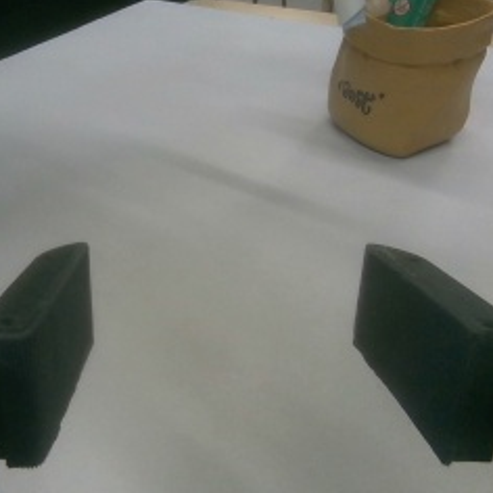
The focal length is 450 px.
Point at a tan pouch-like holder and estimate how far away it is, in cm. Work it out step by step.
Position in the image: (404, 72)
Endpoints: (342, 47), (470, 85)
Span in the image = √((470 − 342)² + (85 − 47)²) = 134 px
Physical span ≈ 7.4 cm
Distance from the camera = focal length × physical span ÷ span in the image = 450 × 7.4 ÷ 134 = 24.9 cm
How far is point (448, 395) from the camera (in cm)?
7.3
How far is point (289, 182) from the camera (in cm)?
27.3
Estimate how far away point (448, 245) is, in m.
0.222
